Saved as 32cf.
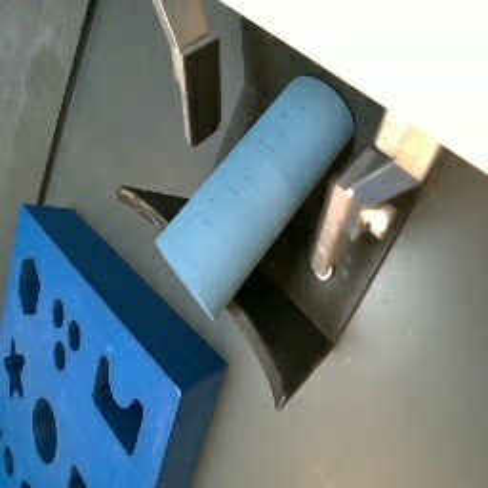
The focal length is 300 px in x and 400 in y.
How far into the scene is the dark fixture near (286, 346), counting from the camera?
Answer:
0.141 meters.
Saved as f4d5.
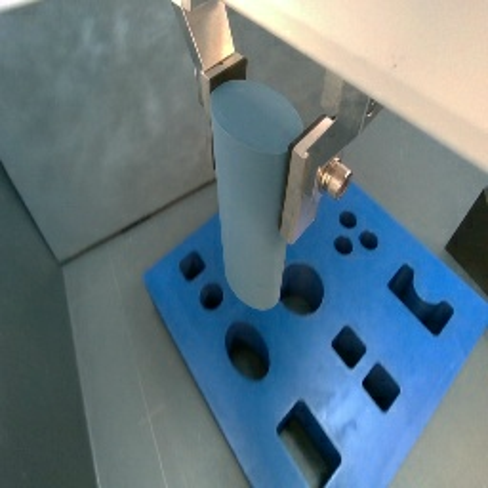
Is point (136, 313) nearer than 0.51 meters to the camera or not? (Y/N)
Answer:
Y.
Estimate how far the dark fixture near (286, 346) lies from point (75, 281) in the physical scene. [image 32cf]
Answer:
0.177 meters.
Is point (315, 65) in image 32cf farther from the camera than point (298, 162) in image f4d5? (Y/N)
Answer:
Y.
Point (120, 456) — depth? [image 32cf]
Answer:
0.204 meters.
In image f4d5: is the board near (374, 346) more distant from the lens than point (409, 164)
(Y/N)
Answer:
N.
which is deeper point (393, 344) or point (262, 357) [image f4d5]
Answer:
Point (262, 357).
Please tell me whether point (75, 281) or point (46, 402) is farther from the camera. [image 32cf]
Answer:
Point (46, 402).
